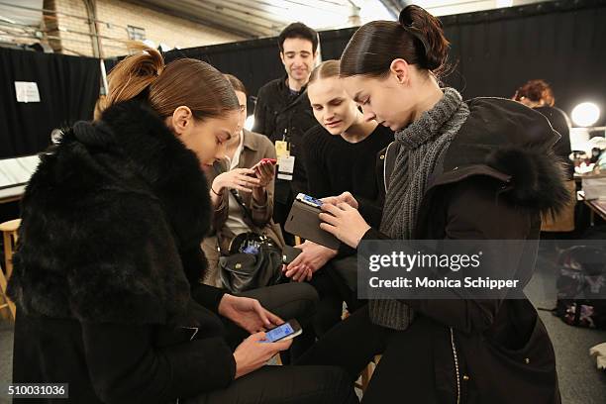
Question: Length of the straight line joining the point at 411,278 and the knit scarf around neck @ 413,185?
Answer: 0.22 m

Question: How far does the camera sit from the knit scarf around neck @ 413,185?
Answer: 1.28 m

Question: For this photo, is the black handbag @ 250,259 or the point at 454,127 closer to the camera?
Answer: the point at 454,127

Question: What depth would a depth sensor at the camera report for the point at 411,278?
Answer: 1.22 m

Question: Range to the point at 486,256?
Answer: 1.13 m

